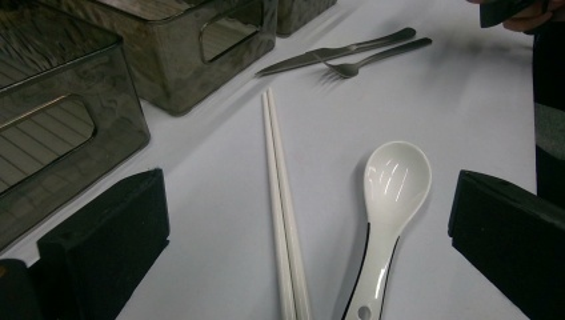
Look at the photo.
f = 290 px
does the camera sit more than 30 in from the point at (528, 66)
no
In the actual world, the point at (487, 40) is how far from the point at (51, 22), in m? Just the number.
0.460
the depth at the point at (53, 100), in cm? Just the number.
14.3
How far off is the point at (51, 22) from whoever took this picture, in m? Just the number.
0.188
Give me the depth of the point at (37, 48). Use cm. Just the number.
22.4
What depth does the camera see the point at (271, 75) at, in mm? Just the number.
284
